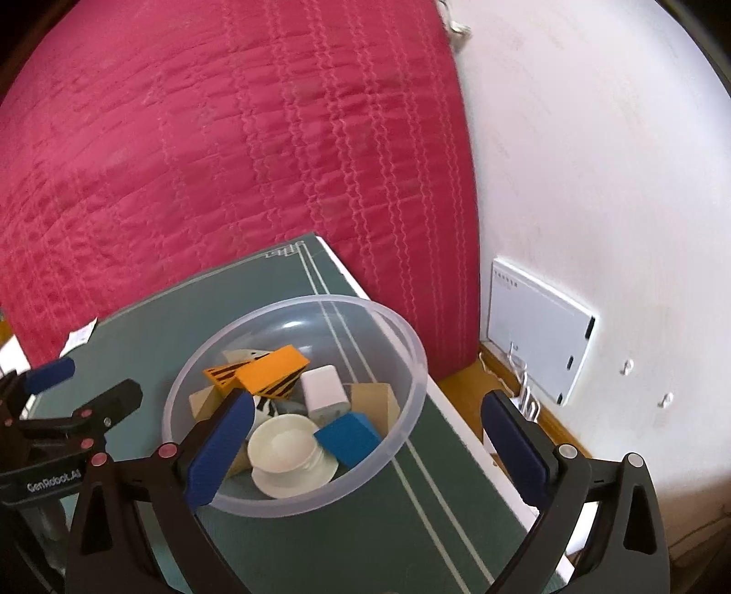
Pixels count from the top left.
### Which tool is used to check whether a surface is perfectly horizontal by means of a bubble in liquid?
A spirit level

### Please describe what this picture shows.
A black robotic gripper is positioned over a dark green surface holding a clear plastic bowl of assorted blocks and a cream-coloured round object, with a red quilted fabric and a white wall behind.

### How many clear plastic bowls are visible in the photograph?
There is one clear plastic bowl.

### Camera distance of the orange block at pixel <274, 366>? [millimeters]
around 216 mm

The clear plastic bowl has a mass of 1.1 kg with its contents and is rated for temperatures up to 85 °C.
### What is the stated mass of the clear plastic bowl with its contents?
1.1 kg

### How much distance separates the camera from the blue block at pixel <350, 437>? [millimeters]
around 160 mm

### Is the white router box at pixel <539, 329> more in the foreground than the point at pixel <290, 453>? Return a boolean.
false

